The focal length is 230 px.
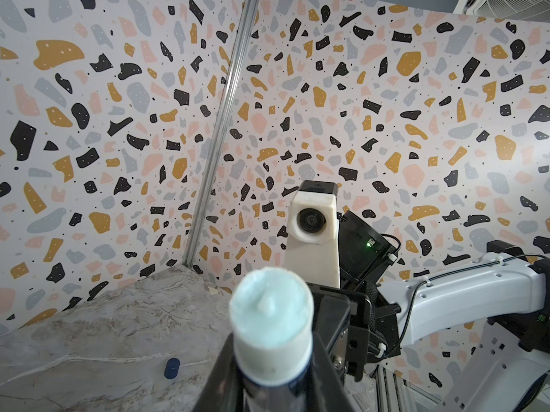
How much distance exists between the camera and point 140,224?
0.650 m

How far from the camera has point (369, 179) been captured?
2.262 feet

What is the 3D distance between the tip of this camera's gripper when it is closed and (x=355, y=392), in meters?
0.640

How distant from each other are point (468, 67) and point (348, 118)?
307 mm

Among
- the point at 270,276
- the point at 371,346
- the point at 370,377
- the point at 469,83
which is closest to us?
the point at 270,276

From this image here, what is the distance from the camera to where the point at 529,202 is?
0.562m

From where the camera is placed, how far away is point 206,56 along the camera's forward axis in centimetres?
67.2

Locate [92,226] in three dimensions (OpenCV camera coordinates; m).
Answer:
(-0.418, 0.046, 0.532)

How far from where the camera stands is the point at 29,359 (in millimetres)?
396

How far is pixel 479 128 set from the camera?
1.963 feet

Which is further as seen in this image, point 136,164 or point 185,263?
point 185,263

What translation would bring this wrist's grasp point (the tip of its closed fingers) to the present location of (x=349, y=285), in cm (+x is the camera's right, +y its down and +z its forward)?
(8.1, 2.7, 15.6)

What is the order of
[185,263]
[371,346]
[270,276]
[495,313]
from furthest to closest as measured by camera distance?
[185,263]
[495,313]
[371,346]
[270,276]

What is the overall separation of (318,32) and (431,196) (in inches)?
21.97

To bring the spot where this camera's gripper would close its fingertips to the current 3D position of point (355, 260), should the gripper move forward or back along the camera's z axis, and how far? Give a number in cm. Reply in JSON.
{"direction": "forward", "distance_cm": 15.5}

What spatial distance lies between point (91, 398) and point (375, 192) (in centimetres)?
76.0

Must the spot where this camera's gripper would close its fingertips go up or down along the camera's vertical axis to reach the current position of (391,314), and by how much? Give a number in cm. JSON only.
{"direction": "down", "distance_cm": 6.1}

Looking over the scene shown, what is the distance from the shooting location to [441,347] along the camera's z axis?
629 millimetres

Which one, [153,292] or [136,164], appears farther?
[153,292]

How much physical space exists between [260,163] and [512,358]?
694mm

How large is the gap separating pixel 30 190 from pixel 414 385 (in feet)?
3.340

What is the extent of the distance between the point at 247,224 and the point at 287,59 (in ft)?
1.678

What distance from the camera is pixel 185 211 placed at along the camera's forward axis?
80.0 cm

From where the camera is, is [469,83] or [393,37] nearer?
[469,83]

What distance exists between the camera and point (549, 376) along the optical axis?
1.026 feet

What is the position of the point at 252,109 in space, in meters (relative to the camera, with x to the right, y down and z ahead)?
(-0.076, -0.298, 0.784)

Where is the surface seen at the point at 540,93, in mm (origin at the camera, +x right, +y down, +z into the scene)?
(631, -250, 556)
